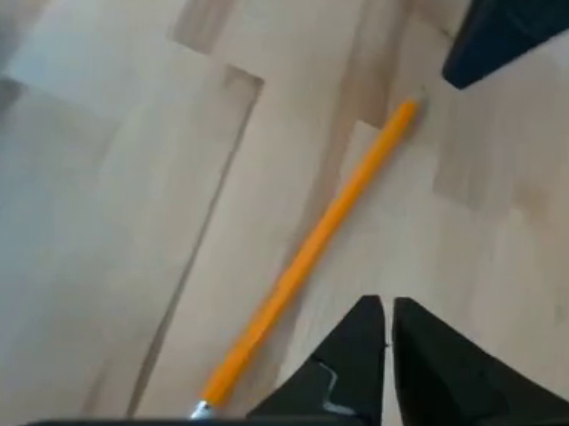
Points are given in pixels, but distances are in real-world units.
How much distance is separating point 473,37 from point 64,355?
0.646 feet

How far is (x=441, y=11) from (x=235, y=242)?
0.177 metres

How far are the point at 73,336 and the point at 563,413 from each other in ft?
0.509

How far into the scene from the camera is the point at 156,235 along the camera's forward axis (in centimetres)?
18.4

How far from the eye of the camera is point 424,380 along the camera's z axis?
7.3 cm

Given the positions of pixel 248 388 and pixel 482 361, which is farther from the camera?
pixel 248 388

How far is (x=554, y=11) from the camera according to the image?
17.9 cm

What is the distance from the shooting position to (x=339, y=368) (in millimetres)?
69

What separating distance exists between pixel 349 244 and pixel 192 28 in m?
0.115

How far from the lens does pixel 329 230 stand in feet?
0.646

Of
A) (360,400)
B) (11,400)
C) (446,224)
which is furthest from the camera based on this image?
(446,224)

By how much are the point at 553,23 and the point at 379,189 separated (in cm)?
9.7

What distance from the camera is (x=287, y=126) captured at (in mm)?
212

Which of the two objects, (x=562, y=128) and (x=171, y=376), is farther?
(x=562, y=128)

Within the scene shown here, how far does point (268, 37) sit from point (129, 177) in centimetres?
9.1

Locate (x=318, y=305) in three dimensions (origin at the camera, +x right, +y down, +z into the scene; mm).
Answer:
(14, 37, 192)

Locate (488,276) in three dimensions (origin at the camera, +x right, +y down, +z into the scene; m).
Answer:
(0.095, 0.030, 0.213)

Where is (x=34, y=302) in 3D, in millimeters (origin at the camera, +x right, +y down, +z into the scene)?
(-82, 30, 169)

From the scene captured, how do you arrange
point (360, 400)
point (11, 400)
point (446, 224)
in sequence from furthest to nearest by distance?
point (446, 224) > point (11, 400) > point (360, 400)

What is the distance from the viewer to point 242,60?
0.218 m

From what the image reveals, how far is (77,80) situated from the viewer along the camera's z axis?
0.643 feet

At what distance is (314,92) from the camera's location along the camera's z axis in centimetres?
22.1
